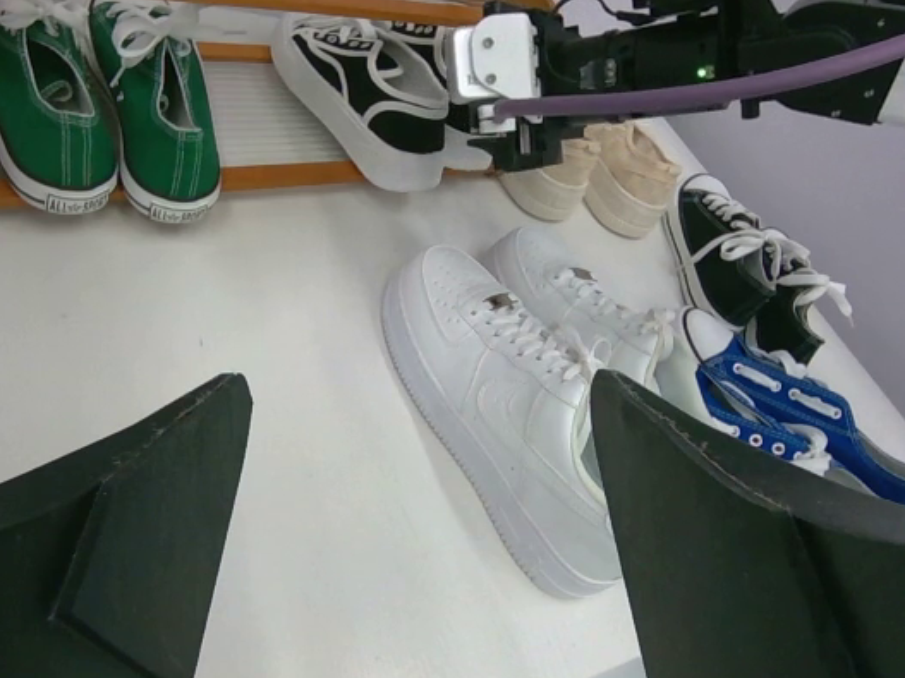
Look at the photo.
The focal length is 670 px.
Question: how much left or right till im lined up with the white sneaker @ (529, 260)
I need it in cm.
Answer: 9.4cm right

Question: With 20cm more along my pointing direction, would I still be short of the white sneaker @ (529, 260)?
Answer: yes

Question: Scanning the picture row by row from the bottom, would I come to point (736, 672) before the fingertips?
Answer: yes

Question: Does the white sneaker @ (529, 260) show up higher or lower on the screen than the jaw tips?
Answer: higher

